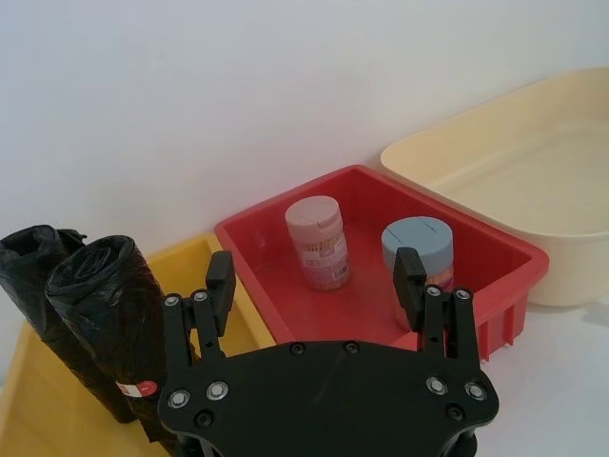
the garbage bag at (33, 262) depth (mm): 218
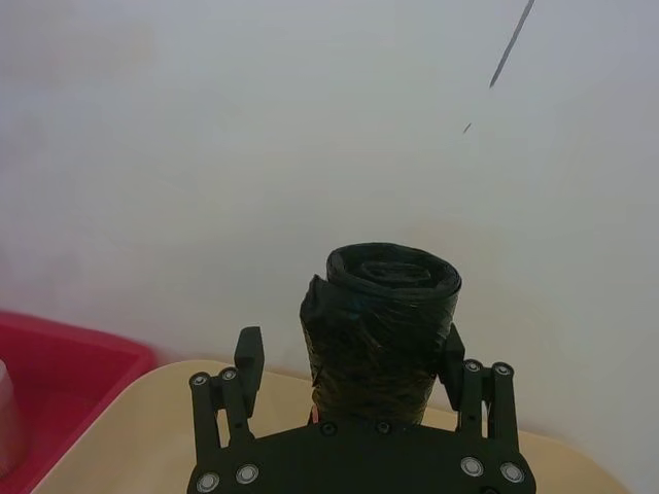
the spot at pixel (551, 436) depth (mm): 303
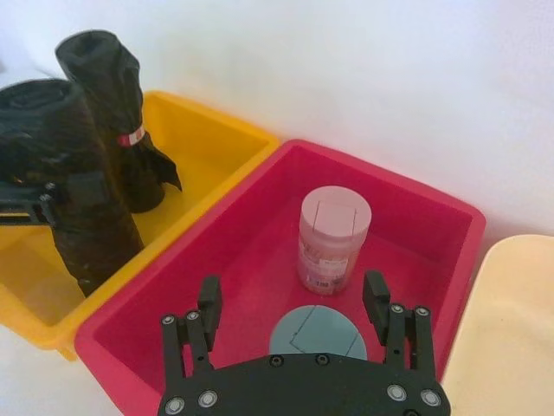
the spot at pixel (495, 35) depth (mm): 202
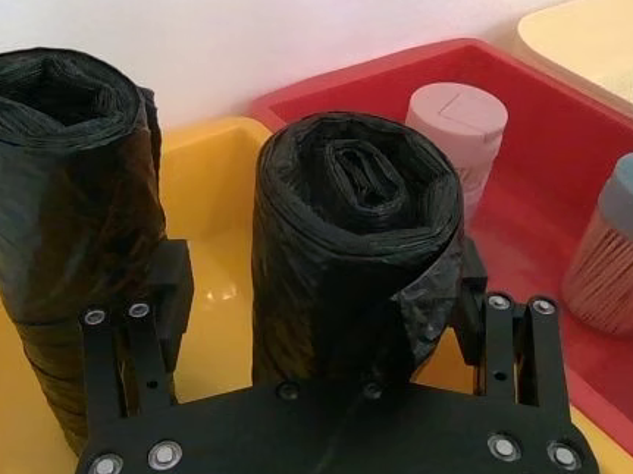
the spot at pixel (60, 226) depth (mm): 144
